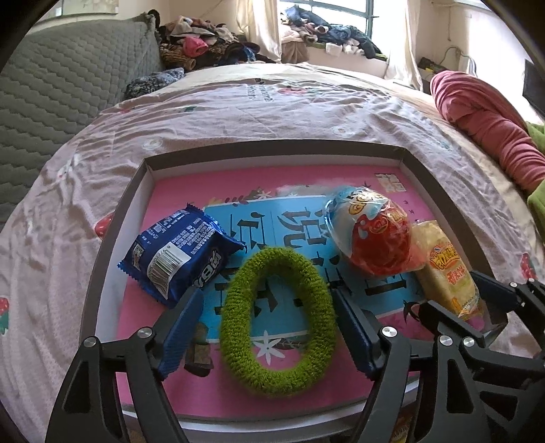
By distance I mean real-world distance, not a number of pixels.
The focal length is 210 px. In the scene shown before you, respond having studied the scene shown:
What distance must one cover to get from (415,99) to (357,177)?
91.8 centimetres

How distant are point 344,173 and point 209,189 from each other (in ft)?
0.46

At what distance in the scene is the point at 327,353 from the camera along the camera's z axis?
92mm

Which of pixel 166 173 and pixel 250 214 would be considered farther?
pixel 166 173

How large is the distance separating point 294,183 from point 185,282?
0.13 m

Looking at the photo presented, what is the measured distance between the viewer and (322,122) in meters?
0.28

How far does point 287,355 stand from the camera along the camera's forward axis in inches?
4.22

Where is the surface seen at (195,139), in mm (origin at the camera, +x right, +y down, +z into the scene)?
(-95, -121, 242)

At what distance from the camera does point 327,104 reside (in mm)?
348

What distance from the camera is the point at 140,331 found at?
0.223ft

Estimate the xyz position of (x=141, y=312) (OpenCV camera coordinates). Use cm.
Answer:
(-8.8, 5.4, 11.9)

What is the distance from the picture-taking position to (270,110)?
304 mm

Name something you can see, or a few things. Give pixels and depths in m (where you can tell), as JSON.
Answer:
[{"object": "blue snack packet", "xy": [177, 256], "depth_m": 0.119}, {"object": "grey quilted headboard", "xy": [61, 89]}, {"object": "green fuzzy ring", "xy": [278, 320]}, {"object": "floral bedsheet", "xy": [238, 112], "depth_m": 0.303}, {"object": "shallow tray", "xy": [112, 235], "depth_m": 0.132}, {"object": "red blanket", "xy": [491, 126]}]

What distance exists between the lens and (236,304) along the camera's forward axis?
0.11 meters

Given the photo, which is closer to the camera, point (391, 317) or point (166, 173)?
point (391, 317)

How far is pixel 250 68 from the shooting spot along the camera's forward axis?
856mm

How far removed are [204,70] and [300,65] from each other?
58.3 cm
